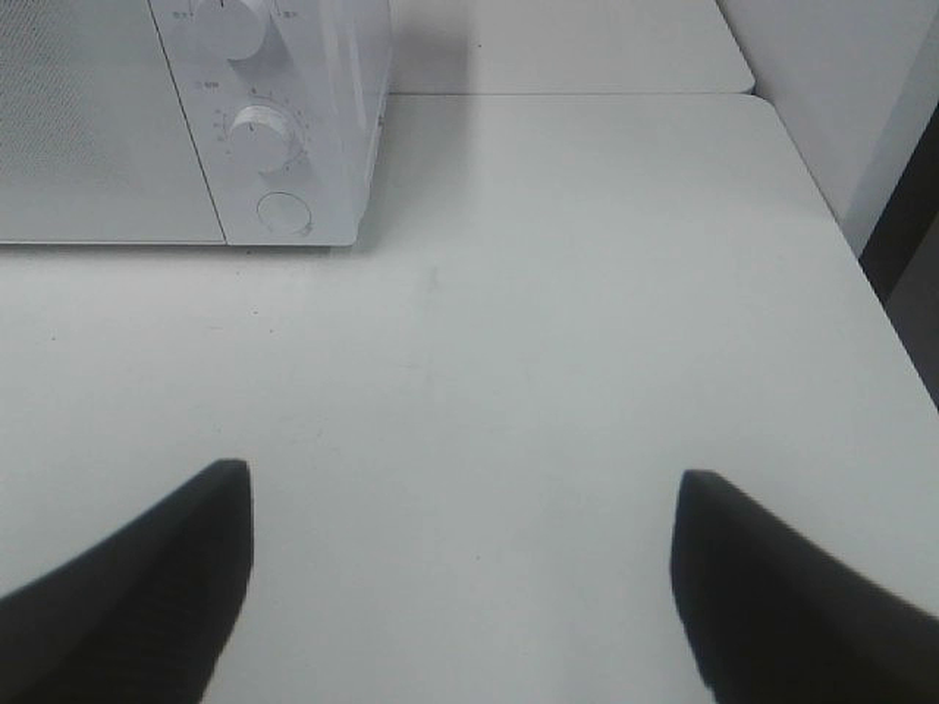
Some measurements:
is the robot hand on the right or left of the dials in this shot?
right

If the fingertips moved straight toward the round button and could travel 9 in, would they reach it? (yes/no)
no

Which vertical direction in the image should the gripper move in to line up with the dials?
up

